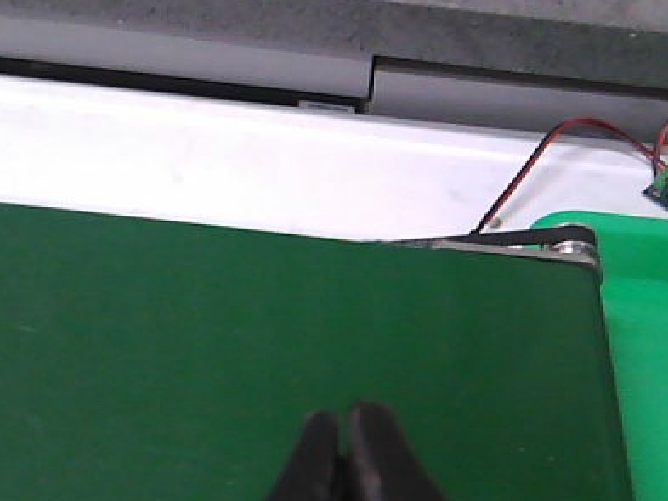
Taking depth into account, what's the distance between pixel <456, 133> and pixel <327, 191>? Report lengths in cm. Tell me briefly. Answer: They're about 10.5 centimeters apart.
depth check: pixel <150, 303> vs pixel <327, 191>, which is farther
Tell me briefly. Answer: pixel <327, 191>
distance from camera to pixel <209, 0>? Report lengths in cm. Tell me briefly. Answer: Pixel <209, 0> sits about 50.0 centimeters away.
How much distance separates the camera from pixel <84, 225>? Report lengths in cm. Tell me briefly. Answer: Pixel <84, 225> sits about 38.3 centimeters away.
Pixel <72, 389> — depth? Report lengths in cm. Tell me briefly. Answer: Pixel <72, 389> sits about 32.3 centimeters away.
Work out how far pixel <456, 133> is from the camera's viewpoint. Report lengths in cm. Tell me briefly. Answer: It's about 55.4 centimeters away.
Guess how far pixel <175, 61> is from the lens. Report lengths in cm. Tell me briefly. Answer: 55.7 centimeters or so.
